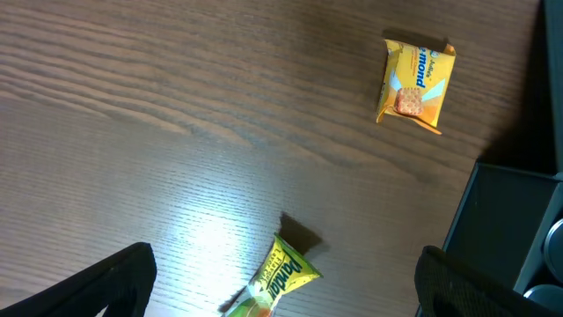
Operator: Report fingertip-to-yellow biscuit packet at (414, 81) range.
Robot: 0.203 meters.
